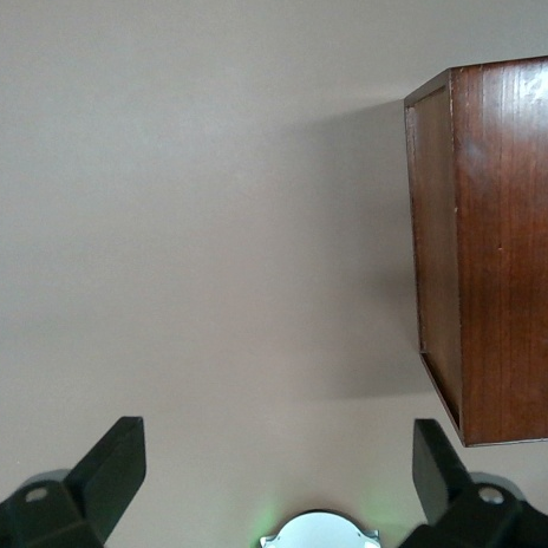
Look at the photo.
Operator: What planar nudge makes the fingers point straight at the block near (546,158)?
Robot: right 20.7cm, up 13.4cm
Operator: What is the projected distance from the fingertips to the block along the approach direction?
Robot: 22.3cm
